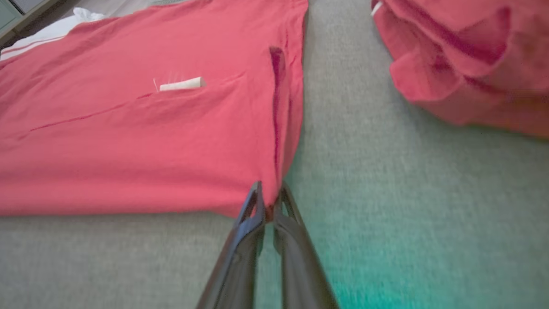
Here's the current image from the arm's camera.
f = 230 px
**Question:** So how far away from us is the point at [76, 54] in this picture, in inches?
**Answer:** 9.0 in

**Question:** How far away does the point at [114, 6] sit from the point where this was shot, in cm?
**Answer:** 169.4 cm

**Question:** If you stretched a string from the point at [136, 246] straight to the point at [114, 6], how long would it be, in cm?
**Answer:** 226.3 cm

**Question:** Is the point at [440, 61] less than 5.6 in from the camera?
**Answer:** Yes

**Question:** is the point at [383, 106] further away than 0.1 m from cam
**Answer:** Yes

